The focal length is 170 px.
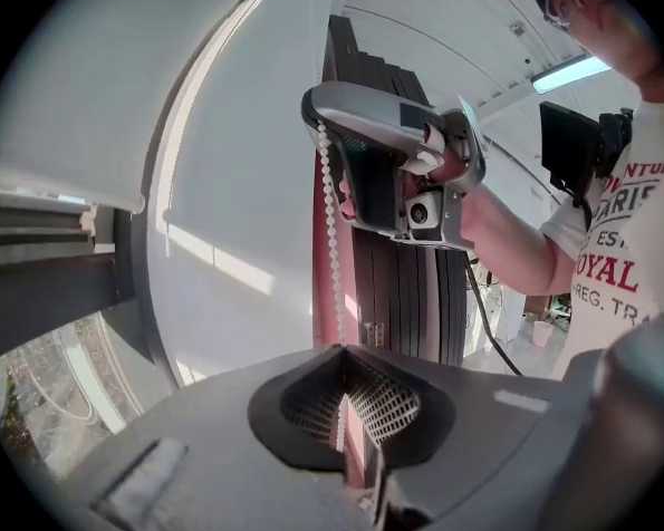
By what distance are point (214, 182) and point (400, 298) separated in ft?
1.52

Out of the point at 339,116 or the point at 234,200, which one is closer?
the point at 339,116

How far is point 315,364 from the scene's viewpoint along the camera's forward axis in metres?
0.08

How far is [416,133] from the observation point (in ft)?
0.27

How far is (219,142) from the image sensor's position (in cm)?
18.4

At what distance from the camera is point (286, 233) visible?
21.6 cm

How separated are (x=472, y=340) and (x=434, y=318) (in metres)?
1.19

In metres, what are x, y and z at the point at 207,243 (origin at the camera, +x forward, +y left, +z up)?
(0.197, 0.168, 0.029)

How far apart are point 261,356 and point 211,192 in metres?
0.24

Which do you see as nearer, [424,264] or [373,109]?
[373,109]

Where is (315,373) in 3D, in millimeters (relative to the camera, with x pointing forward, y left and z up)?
(77, 9, -55)

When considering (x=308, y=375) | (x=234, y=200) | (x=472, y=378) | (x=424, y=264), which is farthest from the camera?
(x=424, y=264)

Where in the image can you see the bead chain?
(336, 262)

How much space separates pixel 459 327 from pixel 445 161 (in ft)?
1.99

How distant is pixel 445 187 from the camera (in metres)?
0.11

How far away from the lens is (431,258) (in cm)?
43.4

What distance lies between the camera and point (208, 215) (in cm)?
19.4

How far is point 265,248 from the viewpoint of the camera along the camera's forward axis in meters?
0.21
